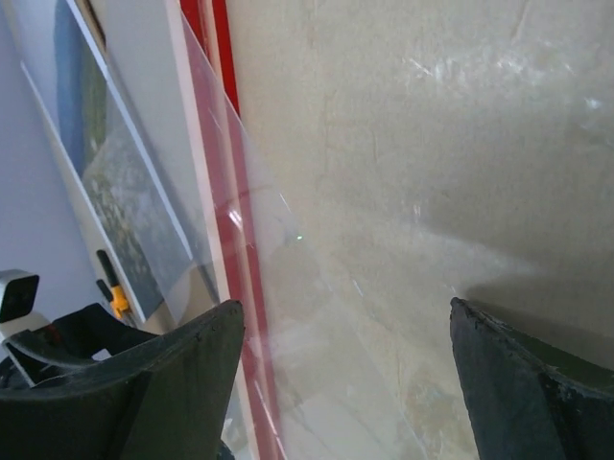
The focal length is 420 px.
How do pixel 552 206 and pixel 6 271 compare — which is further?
pixel 6 271

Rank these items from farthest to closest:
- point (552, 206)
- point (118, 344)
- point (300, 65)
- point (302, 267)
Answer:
1. point (118, 344)
2. point (302, 267)
3. point (300, 65)
4. point (552, 206)

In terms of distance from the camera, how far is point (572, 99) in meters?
0.097

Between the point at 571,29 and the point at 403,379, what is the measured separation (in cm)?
15.2

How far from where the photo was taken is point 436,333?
0.161 m

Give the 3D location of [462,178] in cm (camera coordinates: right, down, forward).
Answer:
(5.0, -1.6, 12.9)

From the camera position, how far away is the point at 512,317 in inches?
5.15

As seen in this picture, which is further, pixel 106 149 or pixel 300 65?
pixel 106 149

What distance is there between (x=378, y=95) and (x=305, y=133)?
4.7 centimetres

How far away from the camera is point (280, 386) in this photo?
0.995ft

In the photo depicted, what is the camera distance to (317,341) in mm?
239

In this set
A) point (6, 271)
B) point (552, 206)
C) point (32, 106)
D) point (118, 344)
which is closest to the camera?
point (552, 206)

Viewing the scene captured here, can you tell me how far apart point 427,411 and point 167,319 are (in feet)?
1.188

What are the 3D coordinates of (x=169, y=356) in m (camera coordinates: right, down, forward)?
(-0.029, 0.027, 0.092)

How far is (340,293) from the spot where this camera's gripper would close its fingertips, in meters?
0.057

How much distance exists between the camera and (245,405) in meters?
0.380

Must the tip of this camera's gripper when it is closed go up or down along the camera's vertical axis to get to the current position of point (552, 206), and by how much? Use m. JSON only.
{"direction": "up", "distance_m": 0.035}

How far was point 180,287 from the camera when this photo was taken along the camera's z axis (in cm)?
39.3

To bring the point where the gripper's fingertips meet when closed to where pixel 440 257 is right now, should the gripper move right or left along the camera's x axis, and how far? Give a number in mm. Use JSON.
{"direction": "right", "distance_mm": 35}

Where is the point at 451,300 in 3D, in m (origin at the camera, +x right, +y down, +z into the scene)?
(0.051, 0.025, 0.142)

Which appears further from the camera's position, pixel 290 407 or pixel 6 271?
pixel 6 271

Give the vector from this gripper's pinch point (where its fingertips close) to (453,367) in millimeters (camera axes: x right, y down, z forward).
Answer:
(45, 27, 13)

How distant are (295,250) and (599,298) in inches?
5.74

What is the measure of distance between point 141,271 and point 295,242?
32.9cm

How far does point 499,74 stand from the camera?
0.110 meters

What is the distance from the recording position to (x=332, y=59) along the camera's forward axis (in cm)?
15.8

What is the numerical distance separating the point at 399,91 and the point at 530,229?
62 millimetres
